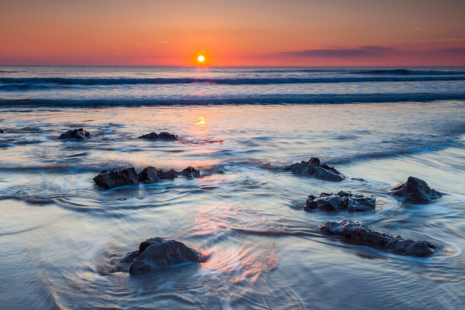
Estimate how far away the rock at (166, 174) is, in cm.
380.5
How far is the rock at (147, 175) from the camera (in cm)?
369.1
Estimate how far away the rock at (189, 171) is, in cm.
393.0
